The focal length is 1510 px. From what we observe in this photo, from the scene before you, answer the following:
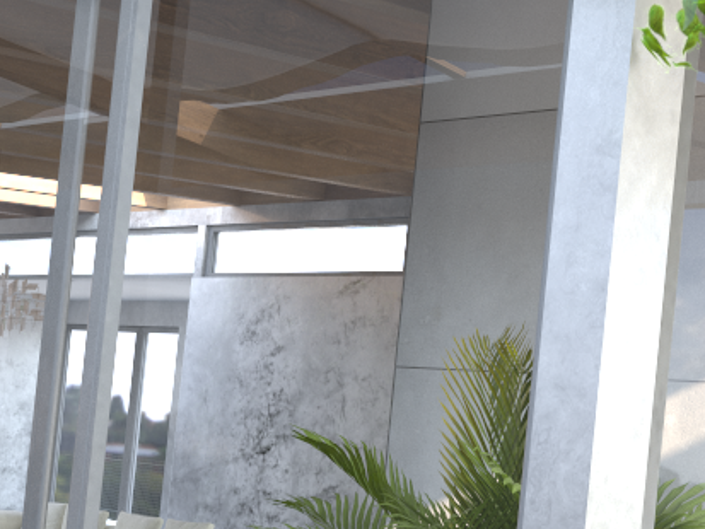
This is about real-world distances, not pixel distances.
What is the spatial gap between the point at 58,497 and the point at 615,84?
1969mm

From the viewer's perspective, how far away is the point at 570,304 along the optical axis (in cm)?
308

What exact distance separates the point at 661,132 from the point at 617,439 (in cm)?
64

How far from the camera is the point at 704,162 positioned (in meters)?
3.41

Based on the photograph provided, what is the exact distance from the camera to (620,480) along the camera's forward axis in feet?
10.1

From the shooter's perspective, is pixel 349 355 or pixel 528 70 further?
pixel 349 355

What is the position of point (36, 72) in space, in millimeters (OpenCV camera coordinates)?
(-933, -564, 4507)

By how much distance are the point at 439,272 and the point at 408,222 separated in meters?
0.16

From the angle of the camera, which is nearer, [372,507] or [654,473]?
[654,473]

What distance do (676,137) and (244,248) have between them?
1194 millimetres

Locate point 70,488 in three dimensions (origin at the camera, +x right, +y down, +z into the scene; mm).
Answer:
(-773, 614, 4094)

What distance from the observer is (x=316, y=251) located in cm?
373

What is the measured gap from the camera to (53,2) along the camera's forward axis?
450 cm

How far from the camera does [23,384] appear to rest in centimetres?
433

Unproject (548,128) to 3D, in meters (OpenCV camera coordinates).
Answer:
(0.42, -0.29, 3.31)

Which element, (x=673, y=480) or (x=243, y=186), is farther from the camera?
(x=243, y=186)

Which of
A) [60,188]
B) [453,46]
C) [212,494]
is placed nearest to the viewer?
[453,46]

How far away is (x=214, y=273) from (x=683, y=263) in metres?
1.25

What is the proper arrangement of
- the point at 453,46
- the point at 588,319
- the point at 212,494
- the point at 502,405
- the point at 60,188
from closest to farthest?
1. the point at 588,319
2. the point at 502,405
3. the point at 453,46
4. the point at 212,494
5. the point at 60,188

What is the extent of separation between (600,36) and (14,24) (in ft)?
7.01

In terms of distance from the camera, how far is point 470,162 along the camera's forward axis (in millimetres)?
3444

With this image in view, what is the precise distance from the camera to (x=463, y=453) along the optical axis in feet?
10.9

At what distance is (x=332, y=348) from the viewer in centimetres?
364
